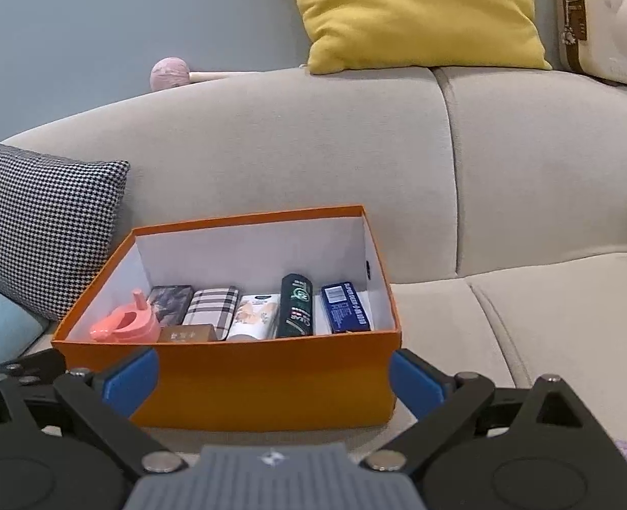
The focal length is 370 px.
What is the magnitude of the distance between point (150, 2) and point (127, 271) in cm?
48.6

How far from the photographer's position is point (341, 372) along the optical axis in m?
0.258

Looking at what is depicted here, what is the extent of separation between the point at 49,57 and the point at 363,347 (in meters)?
0.763

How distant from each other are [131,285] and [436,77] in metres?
0.496

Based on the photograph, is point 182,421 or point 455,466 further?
point 182,421

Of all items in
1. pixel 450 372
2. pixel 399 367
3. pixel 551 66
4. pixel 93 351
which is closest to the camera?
pixel 399 367

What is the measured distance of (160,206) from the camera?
49.3cm

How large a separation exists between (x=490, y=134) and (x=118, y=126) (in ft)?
1.762

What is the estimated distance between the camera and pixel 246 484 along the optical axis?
4.9 cm

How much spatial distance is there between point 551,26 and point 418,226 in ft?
1.759

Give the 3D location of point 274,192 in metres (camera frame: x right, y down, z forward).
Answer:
(-0.051, -0.082, 0.492)

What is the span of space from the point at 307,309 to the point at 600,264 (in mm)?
478

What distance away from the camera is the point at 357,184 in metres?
0.494

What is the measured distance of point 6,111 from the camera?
1.893 feet

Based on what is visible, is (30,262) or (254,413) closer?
(254,413)

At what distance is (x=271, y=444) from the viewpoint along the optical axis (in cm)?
29.2

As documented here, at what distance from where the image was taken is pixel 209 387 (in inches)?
10.38

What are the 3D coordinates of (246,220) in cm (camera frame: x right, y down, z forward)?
(-7.3, -3.8, 41.7)

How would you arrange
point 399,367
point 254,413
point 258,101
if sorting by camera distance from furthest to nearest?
point 258,101, point 254,413, point 399,367

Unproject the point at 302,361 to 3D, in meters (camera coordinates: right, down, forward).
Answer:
(-0.007, 0.072, 0.251)

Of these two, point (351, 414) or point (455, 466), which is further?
point (351, 414)

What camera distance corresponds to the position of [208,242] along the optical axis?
42.8cm

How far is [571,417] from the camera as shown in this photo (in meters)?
0.068
